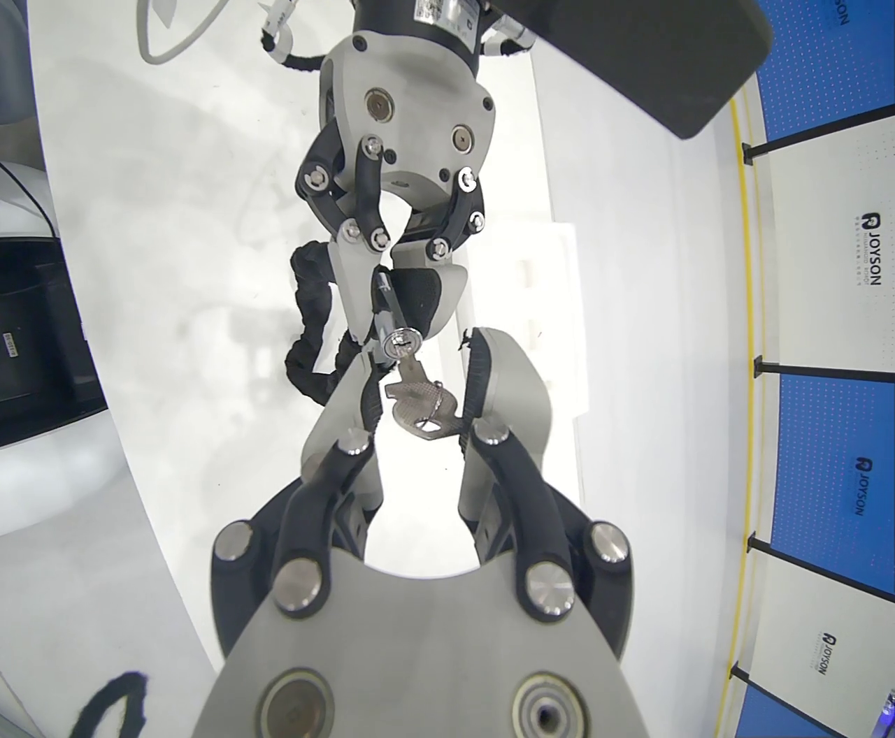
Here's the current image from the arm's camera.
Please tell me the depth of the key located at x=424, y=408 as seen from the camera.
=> I'd say 124 mm.
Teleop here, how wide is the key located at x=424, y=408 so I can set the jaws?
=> I'd put it at 29 mm.
